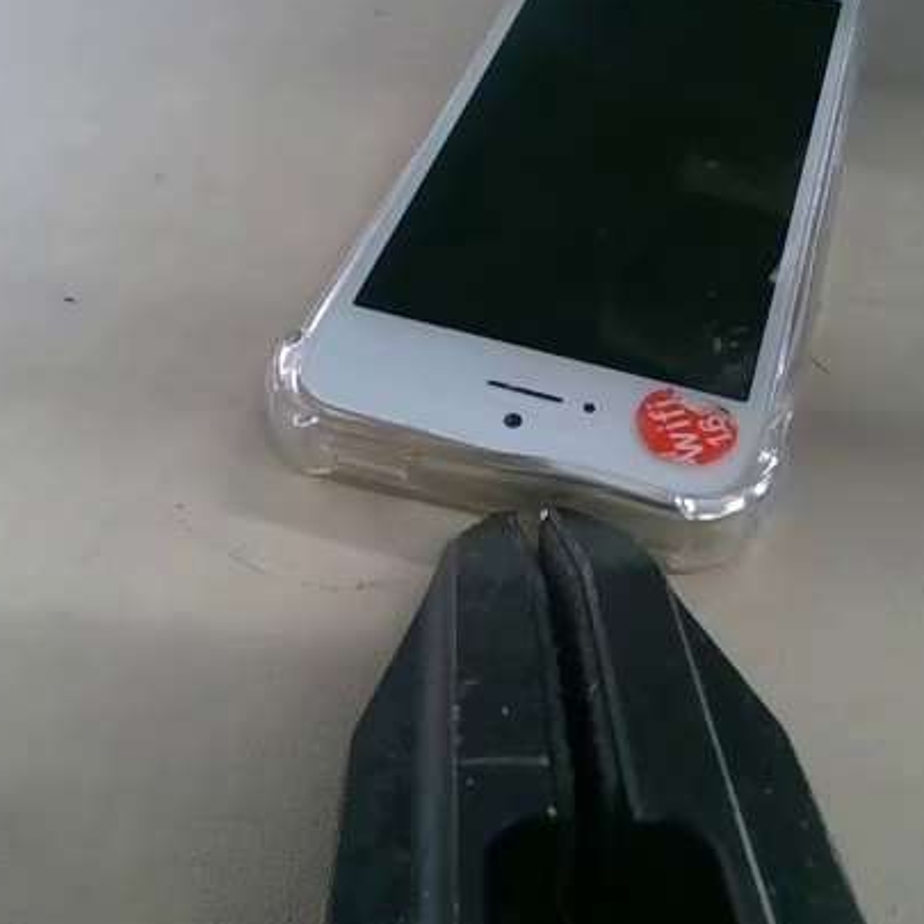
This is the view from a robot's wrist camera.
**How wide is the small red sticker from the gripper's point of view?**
1.1 cm.

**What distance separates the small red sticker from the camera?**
9.9 cm.

